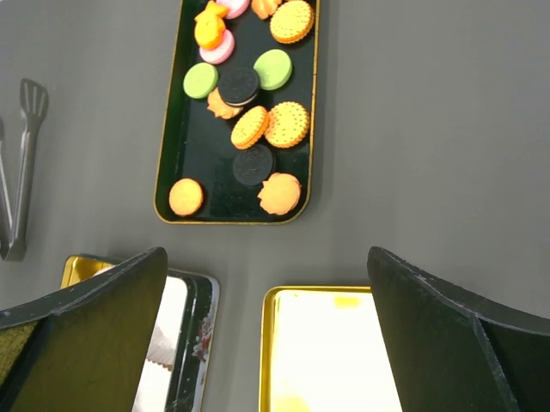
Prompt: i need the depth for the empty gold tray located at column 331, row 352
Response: 29.3 centimeters

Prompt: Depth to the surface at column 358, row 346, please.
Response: 28.5 centimeters

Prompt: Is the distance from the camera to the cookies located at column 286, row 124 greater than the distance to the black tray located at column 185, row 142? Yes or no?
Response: no

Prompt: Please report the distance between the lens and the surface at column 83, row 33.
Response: 52.8 centimeters

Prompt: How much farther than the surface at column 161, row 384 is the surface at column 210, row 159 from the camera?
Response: 5.8 centimeters

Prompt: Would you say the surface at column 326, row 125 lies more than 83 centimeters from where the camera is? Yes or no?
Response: no

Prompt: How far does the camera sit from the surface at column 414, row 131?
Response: 30.2 centimeters

